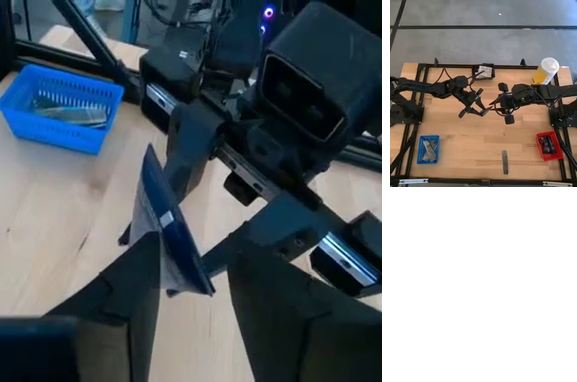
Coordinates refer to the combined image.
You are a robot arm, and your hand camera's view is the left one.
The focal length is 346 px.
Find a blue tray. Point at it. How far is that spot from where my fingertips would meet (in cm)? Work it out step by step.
Where the fingertips would meet: pixel (198, 248), depth ≈ 10.9 cm
Blue tray: pixel (24, 117), depth ≈ 45.9 cm
Forward = object depth - fingertip depth = 45.9 - 10.9 = 35.0 cm
Right of the fingertips ≈ -19.9 cm
Down from the fingertips ≈ -11.5 cm
Straight-line distance = sqrt(forward^2 + right^2 + down^2) = sqrt(35.0^2 + (-19.9)^2 + (-11.5)^2) = 41.9 cm
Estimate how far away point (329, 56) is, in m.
0.156
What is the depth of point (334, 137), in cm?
16.9
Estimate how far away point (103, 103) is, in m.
0.548
